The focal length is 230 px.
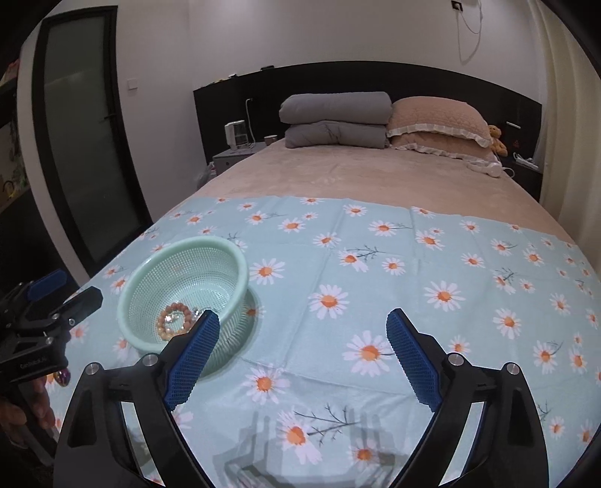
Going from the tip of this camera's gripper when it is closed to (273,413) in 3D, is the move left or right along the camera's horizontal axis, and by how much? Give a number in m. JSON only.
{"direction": "left", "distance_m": 0.031}

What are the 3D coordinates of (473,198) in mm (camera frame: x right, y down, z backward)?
(569, -169, -591)

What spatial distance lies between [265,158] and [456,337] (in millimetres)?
1111

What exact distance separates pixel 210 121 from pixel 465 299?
7.491 ft

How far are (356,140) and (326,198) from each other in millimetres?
771

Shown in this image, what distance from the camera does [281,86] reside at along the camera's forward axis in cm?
146.0

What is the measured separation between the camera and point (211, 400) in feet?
0.71

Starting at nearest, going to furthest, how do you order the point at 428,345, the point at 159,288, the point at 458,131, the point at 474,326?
the point at 428,345, the point at 474,326, the point at 159,288, the point at 458,131

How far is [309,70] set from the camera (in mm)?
1326

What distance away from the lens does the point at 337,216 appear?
52.7 cm

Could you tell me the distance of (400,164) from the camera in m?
0.89

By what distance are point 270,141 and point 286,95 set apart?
407 mm

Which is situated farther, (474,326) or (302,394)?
(474,326)

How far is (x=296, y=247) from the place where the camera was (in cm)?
44.9

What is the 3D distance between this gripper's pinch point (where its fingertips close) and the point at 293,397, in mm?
160

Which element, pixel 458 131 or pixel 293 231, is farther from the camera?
pixel 458 131

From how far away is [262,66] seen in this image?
1426 millimetres

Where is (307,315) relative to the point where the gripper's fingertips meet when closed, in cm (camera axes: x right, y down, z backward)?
(0.9, 5.6, -18.6)

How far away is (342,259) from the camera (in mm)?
401

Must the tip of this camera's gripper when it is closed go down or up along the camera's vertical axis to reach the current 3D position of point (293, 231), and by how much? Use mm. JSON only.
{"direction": "up", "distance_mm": 77}

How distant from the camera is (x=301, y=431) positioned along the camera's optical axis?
0.19 meters

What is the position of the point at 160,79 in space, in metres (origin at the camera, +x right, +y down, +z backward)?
(-1.175, -1.433, -1.270)

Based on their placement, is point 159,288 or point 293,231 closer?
point 159,288

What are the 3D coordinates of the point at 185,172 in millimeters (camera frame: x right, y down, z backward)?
(-1067, -716, -1882)

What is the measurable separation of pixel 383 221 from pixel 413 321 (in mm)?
268

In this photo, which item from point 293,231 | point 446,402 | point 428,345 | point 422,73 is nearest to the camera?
point 446,402

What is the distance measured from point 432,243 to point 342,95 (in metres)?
1.11
